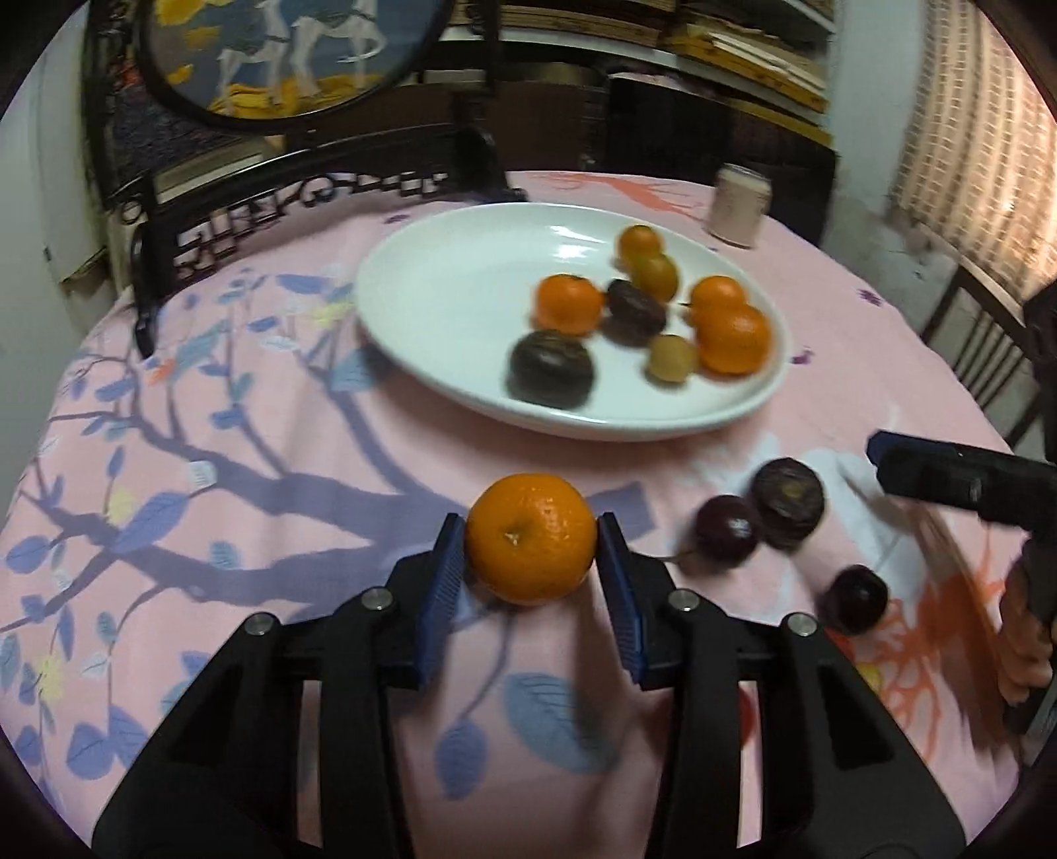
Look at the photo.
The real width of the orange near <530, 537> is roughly four centimetres.
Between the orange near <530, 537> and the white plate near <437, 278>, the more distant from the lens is the white plate.
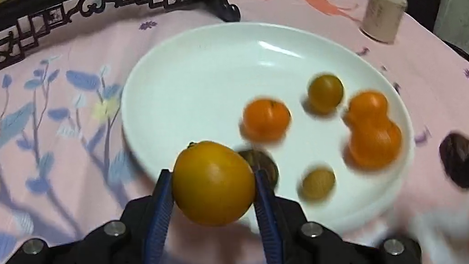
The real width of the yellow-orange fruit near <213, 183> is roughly three centimetres.
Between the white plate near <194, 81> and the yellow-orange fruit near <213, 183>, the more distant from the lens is the white plate.
